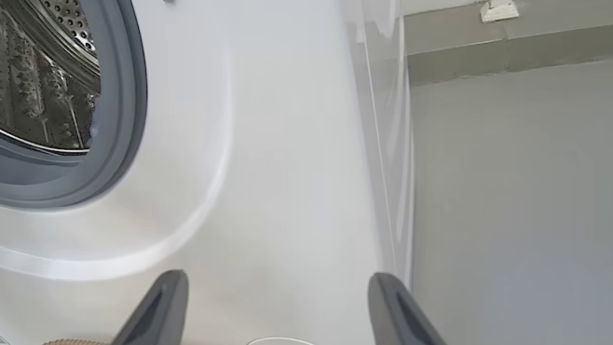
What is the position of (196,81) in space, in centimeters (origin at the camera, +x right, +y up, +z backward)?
(-7.0, 5.8, -29.2)

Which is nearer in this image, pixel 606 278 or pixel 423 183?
pixel 606 278

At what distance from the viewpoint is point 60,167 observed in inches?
15.69

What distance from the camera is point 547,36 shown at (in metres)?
0.925

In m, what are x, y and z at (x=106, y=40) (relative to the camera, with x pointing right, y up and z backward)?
(-0.126, 0.083, -0.284)

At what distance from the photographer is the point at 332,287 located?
1.187 ft

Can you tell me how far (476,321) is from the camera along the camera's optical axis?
537 mm

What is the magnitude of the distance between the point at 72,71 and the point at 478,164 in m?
0.630

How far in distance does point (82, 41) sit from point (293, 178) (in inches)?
18.08

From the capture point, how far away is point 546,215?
647 mm

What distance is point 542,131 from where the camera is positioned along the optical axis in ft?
2.636

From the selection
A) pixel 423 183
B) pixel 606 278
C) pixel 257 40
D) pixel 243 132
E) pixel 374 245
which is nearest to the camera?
pixel 257 40

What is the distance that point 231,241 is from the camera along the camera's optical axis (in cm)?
34.9

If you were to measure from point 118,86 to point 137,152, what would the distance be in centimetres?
5.7

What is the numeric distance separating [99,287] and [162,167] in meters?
0.168

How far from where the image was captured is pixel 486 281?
58.0 centimetres

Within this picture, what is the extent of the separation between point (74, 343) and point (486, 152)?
26.77 inches

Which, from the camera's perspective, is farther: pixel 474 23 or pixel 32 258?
pixel 474 23

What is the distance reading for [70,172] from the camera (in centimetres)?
36.4

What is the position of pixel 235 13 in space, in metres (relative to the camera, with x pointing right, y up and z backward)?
(-0.037, 0.083, -0.244)

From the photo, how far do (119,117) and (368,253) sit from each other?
8.06 inches

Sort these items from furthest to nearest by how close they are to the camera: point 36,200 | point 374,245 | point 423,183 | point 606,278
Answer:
point 423,183, point 606,278, point 36,200, point 374,245

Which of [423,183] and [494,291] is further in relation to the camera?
[423,183]
